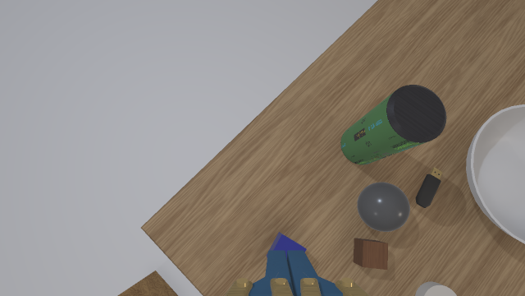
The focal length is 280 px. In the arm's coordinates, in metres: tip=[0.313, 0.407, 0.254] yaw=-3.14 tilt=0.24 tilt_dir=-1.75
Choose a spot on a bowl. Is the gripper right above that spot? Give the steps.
Bowl: at (500, 170)
Going straight down, the gripper lands at: (265, 233)
Error right in the image ≈ 0.311 m
Error up in the image ≈ 0.078 m
Image right, in the arm's axes = (cos(yaw), sin(yaw)) = (cos(-3.14), sin(-3.14)) = (-1.000, -0.002)
Image up, in the arm's axes = (-sin(yaw), cos(yaw)) = (0.002, -1.000)
Move = error right × image right + error up × image up = 0.311 × (-1.000, -0.002) + 0.078 × (0.002, -1.000) = (-0.311, -0.079) m
Target = tip + move = (0.313, 0.407) + (-0.311, -0.079) = (0.002, 0.328) m
Distance to move = √((-0.311)² + (-0.079)²) = 0.321 m
Lined up (within 0.02 m)? 0.321 ≥ 0.02, so no
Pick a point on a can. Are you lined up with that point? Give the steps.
Can: at (395, 125)
Going straight down, the gripper lands at: (265, 233)
Error right in the image ≈ 0.104 m
Error up in the image ≈ 0.099 m
Image right, in the arm's axes = (cos(yaw), sin(yaw)) = (cos(-3.14), sin(-3.14)) = (-1.000, -0.002)
Image up, in the arm's axes = (-sin(yaw), cos(yaw)) = (0.002, -1.000)
Move = error right × image right + error up × image up = 0.104 × (-1.000, -0.002) + 0.099 × (0.002, -1.000) = (-0.104, -0.099) m
Target = tip + move = (0.313, 0.407) + (-0.104, -0.099) = (0.209, 0.308) m
Distance to move = √((-0.104)² + (-0.099)²) = 0.144 m
Lined up (within 0.02 m)? 0.144 ≥ 0.02, so no
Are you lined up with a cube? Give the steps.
Cube: at (371, 253)
Going straight down, the gripper lands at: (265, 233)
Error right in the image ≈ 0.118 m
Error up in the image ≈ -0.020 m
Image right, in the arm's axes = (cos(yaw), sin(yaw)) = (cos(-3.14), sin(-3.14)) = (-1.000, -0.002)
Image up, in the arm's axes = (-sin(yaw), cos(yaw)) = (0.002, -1.000)
Move = error right × image right + error up × image up = 0.118 × (-1.000, -0.002) + (-0.020) × (0.002, -1.000) = (-0.118, 0.020) m
Target = tip + move = (0.313, 0.407) + (-0.118, 0.020) = (0.195, 0.427) m
Distance to move = √((-0.118)² + 0.020²) = 0.120 m
Lined up (within 0.02 m)? 0.120 ≥ 0.02, so no
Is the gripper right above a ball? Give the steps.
Ball: at (383, 206)
Going straight down, the gripper lands at: (265, 233)
Error right in the image ≈ 0.124 m
Error up in the image ≈ 0.032 m
Image right, in the arm's axes = (cos(yaw), sin(yaw)) = (cos(-3.14), sin(-3.14)) = (-1.000, -0.002)
Image up, in the arm's axes = (-sin(yaw), cos(yaw)) = (0.002, -1.000)
Move = error right × image right + error up × image up = 0.124 × (-1.000, -0.002) + 0.032 × (0.002, -1.000) = (-0.124, -0.032) m
Target = tip + move = (0.313, 0.407) + (-0.124, -0.032) = (0.189, 0.375) m
Distance to move = √((-0.124)² + (-0.032)²) = 0.128 m
Lined up (within 0.02 m)? 0.128 ≥ 0.02, so no
